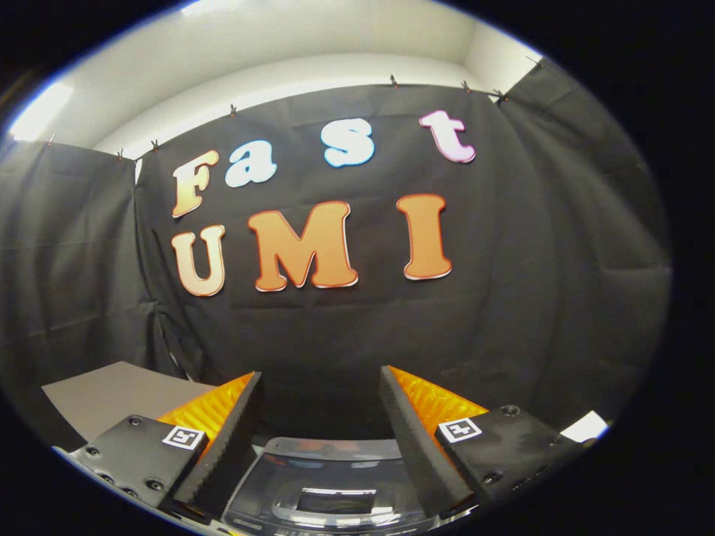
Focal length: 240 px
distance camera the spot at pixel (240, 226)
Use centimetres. 88.8 cm.
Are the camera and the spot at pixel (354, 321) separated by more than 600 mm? Yes.
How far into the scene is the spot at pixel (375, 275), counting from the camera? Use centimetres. 83.1 cm.
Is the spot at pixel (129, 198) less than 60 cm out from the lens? No.
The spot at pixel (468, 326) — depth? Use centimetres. 80.1 cm.
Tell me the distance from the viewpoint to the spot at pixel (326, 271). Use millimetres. 848 mm.
